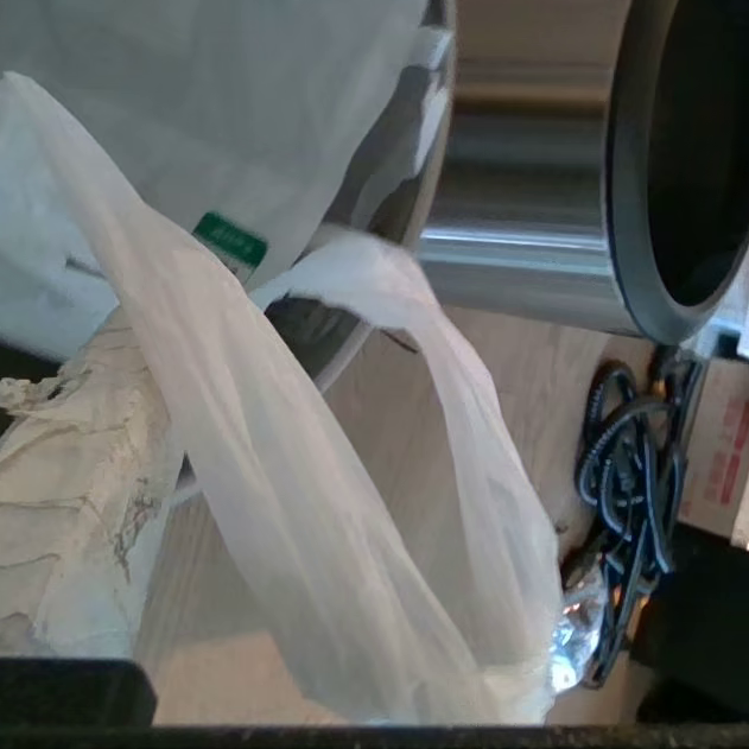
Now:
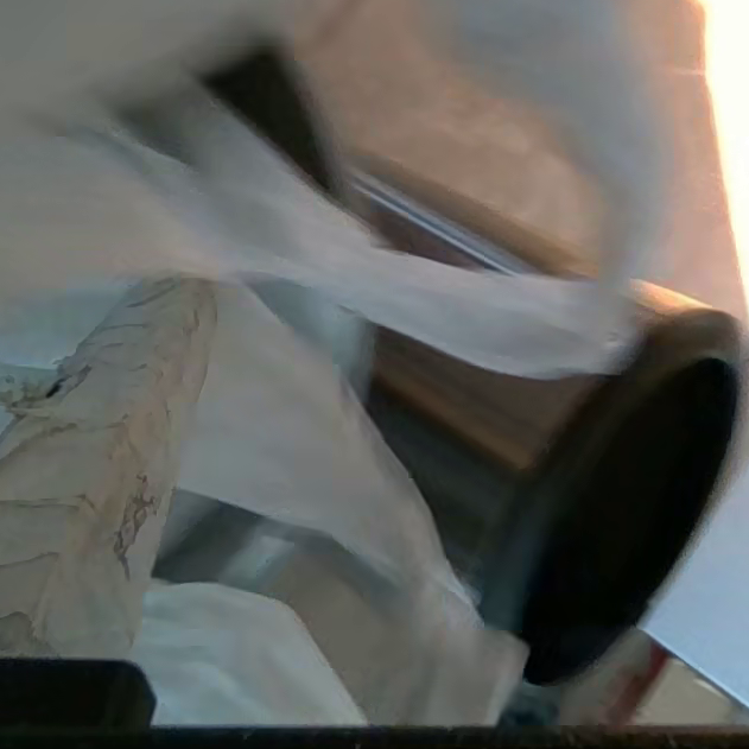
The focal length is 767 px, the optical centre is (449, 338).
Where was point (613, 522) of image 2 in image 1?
[699, 171]
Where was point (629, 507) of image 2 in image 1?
[709, 150]
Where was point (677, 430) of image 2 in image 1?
[730, 51]
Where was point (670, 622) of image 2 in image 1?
out of view
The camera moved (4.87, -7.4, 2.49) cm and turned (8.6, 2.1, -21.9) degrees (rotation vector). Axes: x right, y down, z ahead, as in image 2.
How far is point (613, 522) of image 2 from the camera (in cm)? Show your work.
In image 1: (699, 171)
Lens distortion: small
Without the rotation = (699, 171) rotated by (-8.6, -2.1, 21.9) degrees = (688, 384)
Disparity in y = 384 - 522 = -138 px
Pixels from centre = 384 - 338 = 46 px
Depth = (focal length * move down - pixels from centre * move ahead) / disparity = (767 * (-7.4) - 46 * 2.49) / (-138) = (-5675.8 - 114.54) / (-138) = -5790.34 / (-138) = 42.0 cm
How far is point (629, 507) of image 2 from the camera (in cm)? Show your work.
In image 1: (709, 150)
Lens distortion: small
Without the rotation = (709, 150) rotated by (-8.6, -2.1, 21.9) degrees = (703, 369)
Disparity in y = 369 - 507 = -138 px
Pixels from centre = 369 - 338 = 31 px
Depth = (focal length * move down - pixels from centre * move ahead) / disparity = (767 * (-7.4) - 31 * 2.49) / (-138) = (-5675.8 - 77.19) / (-138) = -5752.99 / (-138) = 41.7 cm
